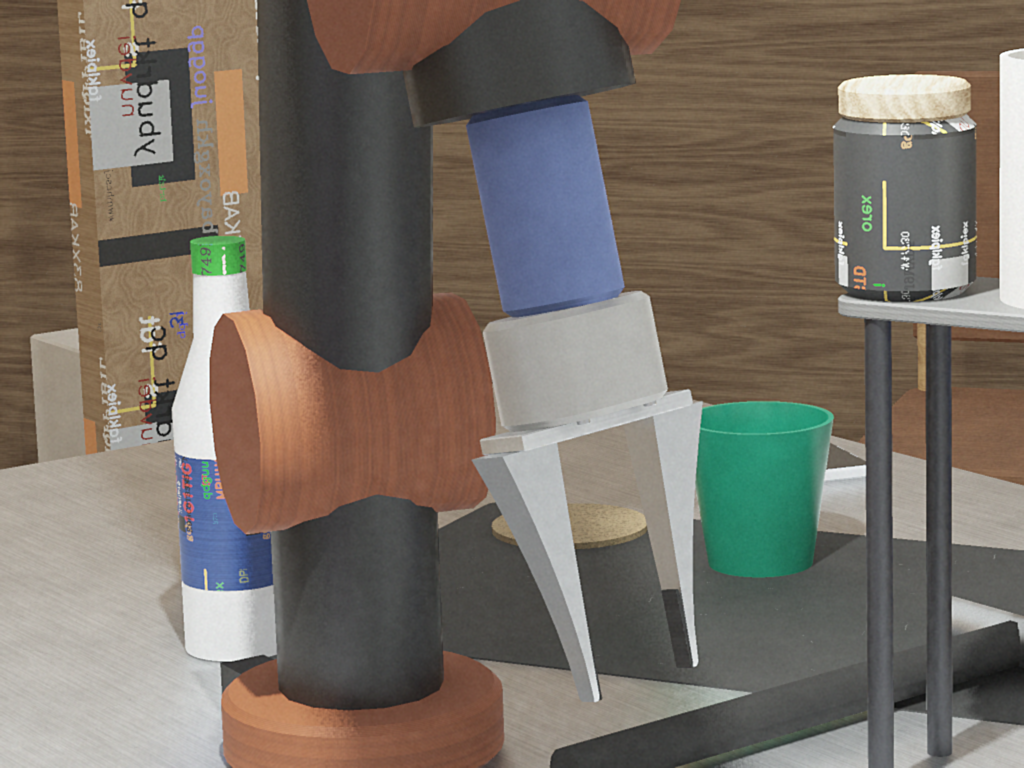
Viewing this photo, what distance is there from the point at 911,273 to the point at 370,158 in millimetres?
255

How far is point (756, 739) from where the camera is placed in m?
1.511

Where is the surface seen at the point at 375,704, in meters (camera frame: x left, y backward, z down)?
(0.067, -1.490, 0.156)

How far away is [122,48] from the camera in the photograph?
3252 millimetres

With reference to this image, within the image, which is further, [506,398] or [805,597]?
[805,597]

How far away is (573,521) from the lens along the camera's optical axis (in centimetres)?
194.8

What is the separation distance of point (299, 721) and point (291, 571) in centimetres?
7.3

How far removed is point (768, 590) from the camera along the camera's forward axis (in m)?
1.793

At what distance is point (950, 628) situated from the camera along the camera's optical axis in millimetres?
1489

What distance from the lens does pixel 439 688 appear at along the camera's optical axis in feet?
4.977

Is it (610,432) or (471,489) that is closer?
(471,489)

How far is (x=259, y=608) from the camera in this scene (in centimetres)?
168.8

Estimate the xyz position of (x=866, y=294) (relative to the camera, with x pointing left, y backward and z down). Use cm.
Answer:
(-16.3, -140.1, -4.1)

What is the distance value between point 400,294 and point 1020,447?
82.39 inches

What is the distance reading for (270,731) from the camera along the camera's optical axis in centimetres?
147.5

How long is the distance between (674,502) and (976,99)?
8.527 feet

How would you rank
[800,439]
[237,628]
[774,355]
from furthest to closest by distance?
[774,355] > [800,439] > [237,628]
